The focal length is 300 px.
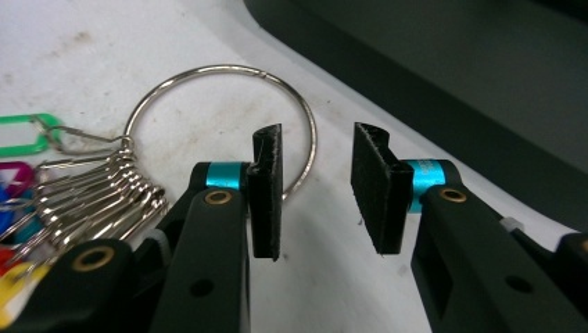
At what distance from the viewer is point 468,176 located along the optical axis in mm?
132

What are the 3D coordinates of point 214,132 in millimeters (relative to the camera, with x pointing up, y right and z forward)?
(16, -38, 143)

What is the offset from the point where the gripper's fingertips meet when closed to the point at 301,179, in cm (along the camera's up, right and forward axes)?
(0.1, -0.5, 1.9)

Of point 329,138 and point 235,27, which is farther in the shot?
point 235,27

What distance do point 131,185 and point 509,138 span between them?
5.85 inches

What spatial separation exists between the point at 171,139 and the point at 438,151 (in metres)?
0.124

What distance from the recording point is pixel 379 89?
0.459 ft

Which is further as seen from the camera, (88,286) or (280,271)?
(280,271)

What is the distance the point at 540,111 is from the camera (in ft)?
0.484

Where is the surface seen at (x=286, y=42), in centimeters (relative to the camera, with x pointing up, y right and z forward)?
(6.8, -0.4, 16.6)

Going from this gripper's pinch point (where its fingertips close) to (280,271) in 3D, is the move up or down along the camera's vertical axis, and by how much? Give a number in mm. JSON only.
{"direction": "down", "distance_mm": 33}

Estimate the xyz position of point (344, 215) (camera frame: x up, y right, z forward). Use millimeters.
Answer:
(-20, 21, 124)

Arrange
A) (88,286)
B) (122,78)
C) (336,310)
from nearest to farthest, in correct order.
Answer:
(88,286)
(336,310)
(122,78)

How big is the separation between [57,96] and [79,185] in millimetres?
62

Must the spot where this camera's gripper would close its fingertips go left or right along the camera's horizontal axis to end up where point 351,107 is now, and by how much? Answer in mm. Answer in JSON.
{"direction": "right", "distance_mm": 20}

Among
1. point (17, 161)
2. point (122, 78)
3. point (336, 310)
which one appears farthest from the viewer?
point (122, 78)

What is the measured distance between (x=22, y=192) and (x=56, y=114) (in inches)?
1.72

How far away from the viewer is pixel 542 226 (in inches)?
4.80

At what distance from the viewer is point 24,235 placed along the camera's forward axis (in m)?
0.112

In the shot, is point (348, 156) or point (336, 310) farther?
point (348, 156)

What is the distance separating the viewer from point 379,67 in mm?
131

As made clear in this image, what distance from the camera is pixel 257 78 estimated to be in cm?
15.9

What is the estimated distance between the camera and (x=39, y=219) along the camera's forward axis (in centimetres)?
11.5

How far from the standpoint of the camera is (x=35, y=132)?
14.2cm

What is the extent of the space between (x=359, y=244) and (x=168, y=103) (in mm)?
113

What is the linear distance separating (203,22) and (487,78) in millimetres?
162

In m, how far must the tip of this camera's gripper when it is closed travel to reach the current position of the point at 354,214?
0.024
